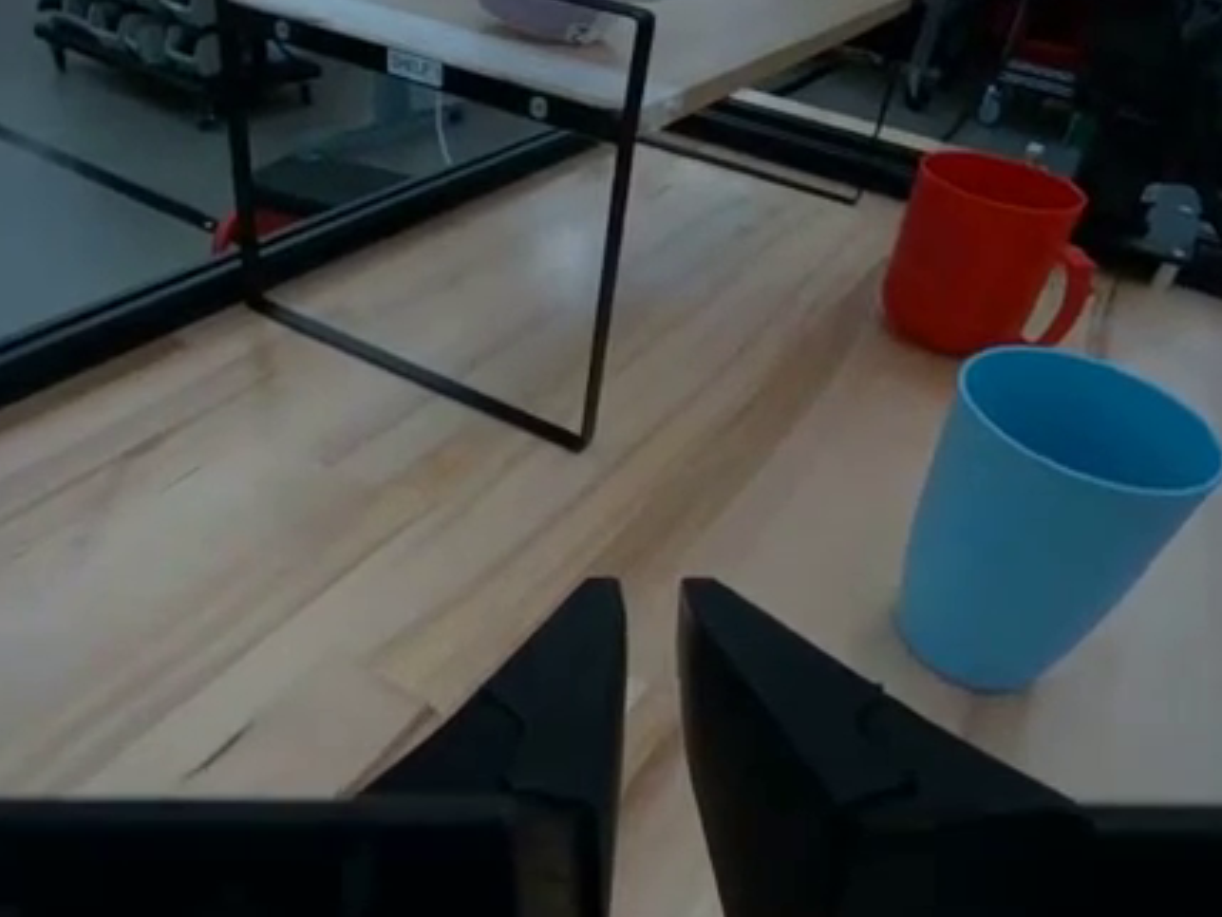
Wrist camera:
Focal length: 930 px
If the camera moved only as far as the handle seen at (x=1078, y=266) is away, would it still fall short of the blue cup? No
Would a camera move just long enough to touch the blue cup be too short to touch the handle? Yes
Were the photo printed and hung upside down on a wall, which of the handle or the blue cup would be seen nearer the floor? The handle
